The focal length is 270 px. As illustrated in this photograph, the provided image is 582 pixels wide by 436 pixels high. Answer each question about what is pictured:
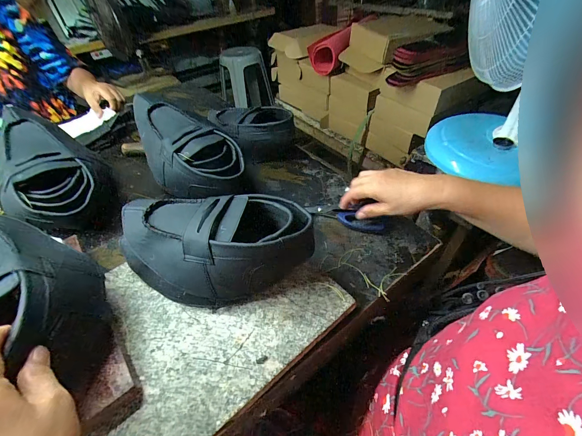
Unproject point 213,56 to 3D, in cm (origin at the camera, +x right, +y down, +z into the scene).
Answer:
(-66.3, -137.9, 234.0)

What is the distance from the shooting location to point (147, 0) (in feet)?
6.00

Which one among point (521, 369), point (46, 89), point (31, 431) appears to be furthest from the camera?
point (46, 89)

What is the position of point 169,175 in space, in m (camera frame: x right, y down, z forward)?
(-0.213, -0.076, 0.485)

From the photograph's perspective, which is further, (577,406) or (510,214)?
(510,214)

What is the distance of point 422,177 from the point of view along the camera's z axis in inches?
14.83

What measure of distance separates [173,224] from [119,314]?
0.448 ft

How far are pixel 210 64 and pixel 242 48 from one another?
2.587 feet

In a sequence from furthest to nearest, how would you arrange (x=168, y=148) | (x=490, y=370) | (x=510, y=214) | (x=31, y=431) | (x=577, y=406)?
(x=168, y=148) > (x=510, y=214) > (x=490, y=370) > (x=31, y=431) > (x=577, y=406)

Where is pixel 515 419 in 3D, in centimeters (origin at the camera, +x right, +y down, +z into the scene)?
(14.1, 12.7, 17.3)

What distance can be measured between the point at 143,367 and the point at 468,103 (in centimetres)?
93.4

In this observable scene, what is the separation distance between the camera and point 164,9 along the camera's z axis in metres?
1.90

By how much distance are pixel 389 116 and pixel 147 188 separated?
731 millimetres

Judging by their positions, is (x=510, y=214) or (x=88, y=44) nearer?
(x=510, y=214)

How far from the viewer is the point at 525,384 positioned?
7.27 inches

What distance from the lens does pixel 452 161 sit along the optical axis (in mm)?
651

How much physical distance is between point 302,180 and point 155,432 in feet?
1.40

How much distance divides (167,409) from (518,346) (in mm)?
319

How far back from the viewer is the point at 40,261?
292 mm

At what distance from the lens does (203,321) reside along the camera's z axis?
0.34 m

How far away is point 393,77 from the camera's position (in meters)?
0.76

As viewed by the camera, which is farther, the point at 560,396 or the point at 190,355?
the point at 190,355

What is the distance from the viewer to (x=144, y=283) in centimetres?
38.3
